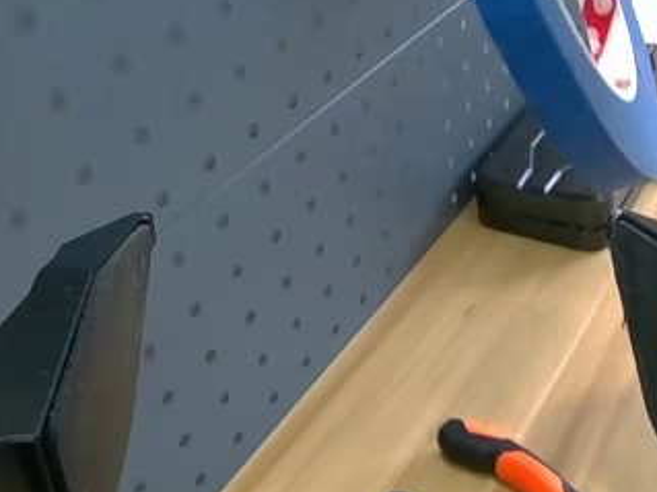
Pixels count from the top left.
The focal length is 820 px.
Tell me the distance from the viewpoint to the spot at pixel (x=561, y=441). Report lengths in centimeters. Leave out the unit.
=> 34.1
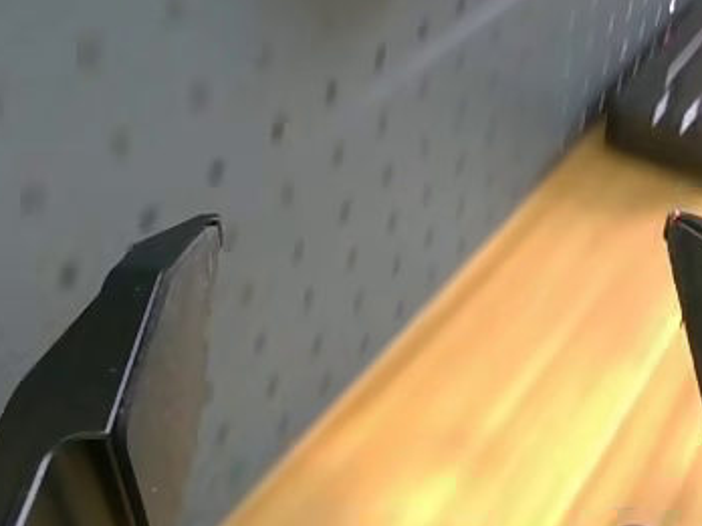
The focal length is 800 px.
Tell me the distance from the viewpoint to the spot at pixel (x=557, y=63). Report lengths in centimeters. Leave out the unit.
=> 37.8
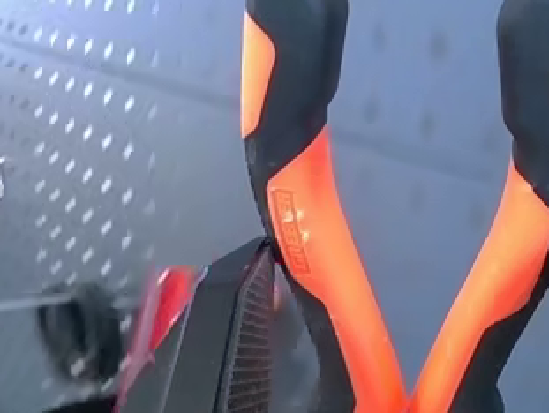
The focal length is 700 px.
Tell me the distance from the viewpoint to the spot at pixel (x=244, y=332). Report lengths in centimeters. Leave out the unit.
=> 11.3
